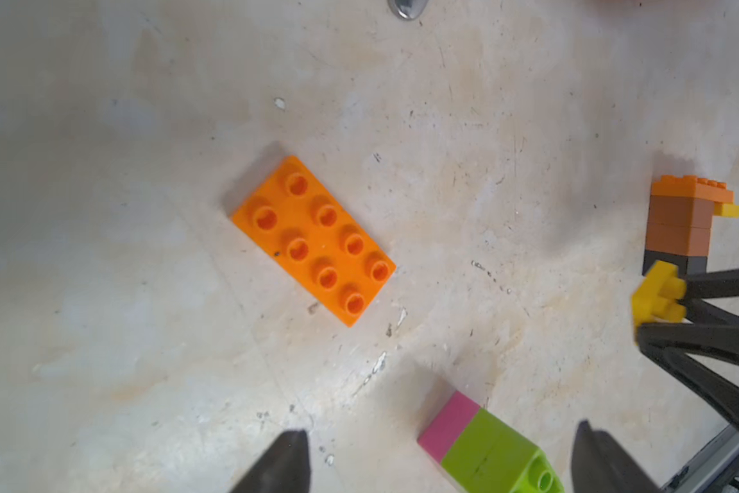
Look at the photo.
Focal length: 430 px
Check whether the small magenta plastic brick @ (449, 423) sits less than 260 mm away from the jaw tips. yes
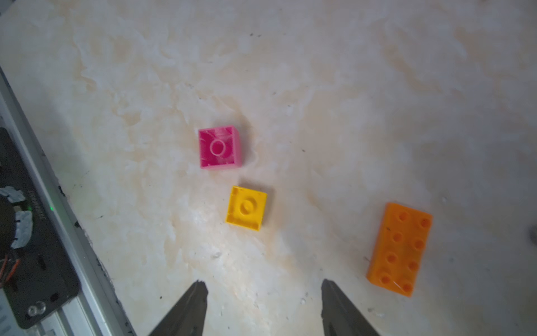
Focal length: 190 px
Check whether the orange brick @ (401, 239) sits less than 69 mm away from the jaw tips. no
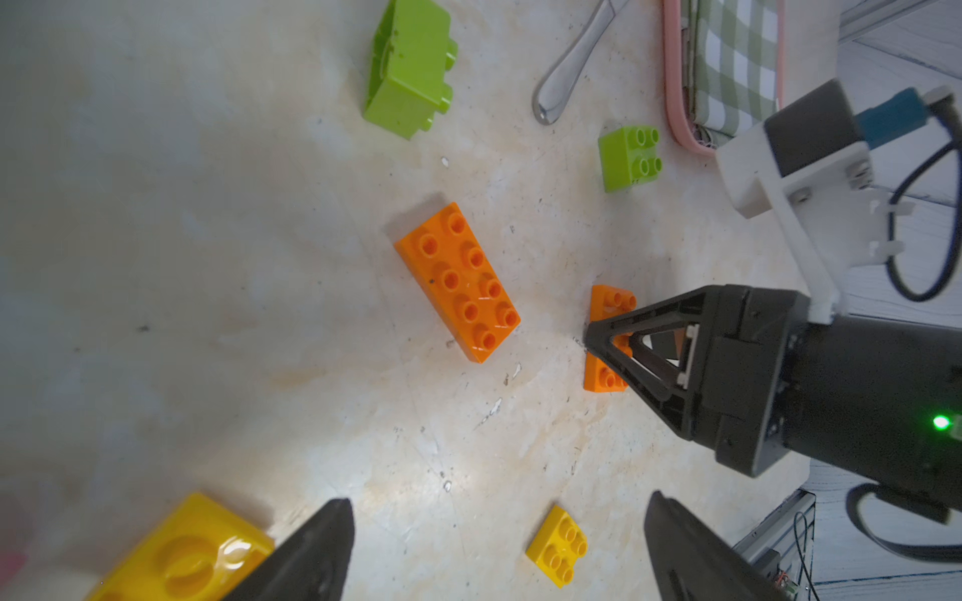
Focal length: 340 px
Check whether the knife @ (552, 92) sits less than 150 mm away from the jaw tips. no
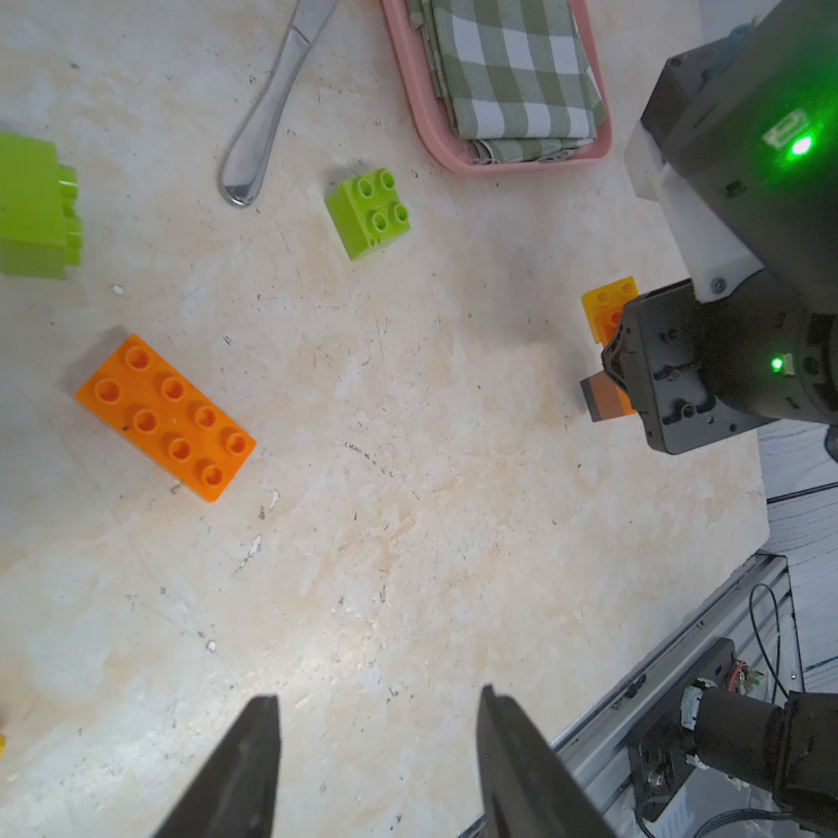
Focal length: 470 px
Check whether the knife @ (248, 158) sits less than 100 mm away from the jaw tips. no
